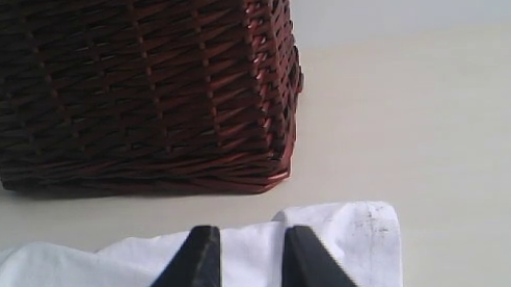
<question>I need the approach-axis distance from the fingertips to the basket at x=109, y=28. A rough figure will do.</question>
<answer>The basket at x=109, y=28 is 26 cm ahead.</answer>
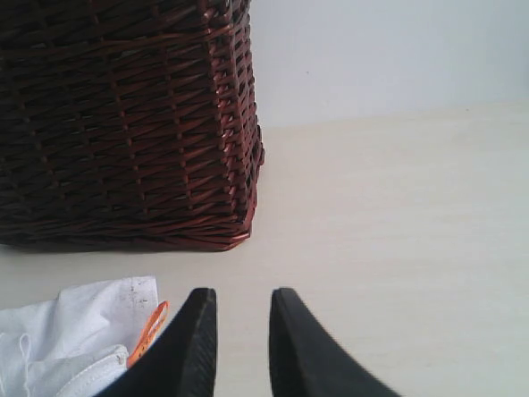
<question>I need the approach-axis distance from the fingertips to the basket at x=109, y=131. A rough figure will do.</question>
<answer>The basket at x=109, y=131 is 26 cm ahead.</answer>
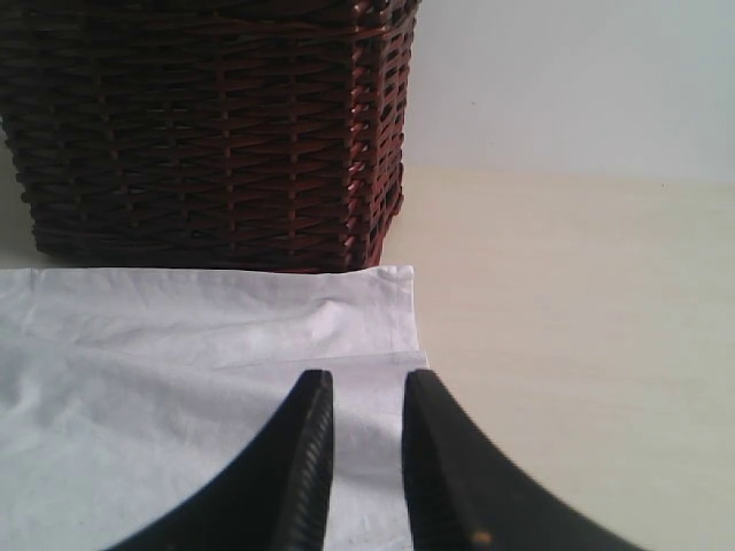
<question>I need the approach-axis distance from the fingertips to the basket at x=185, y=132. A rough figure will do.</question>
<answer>The basket at x=185, y=132 is 28 cm ahead.</answer>
